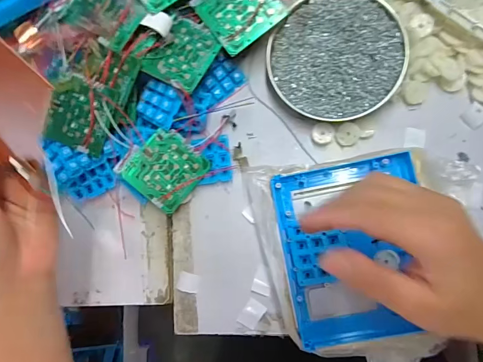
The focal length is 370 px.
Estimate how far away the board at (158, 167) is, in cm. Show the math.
Opposite edges: (133, 148), (190, 194)
True size ~ 7.7 cm
Size in pixels = sqrt((190 - 133)**2 + (194 - 148)**2) = 73 px
Distance = focal length * true size / size in pixels = 370 * 7.7 / 73 = 39.0 cm
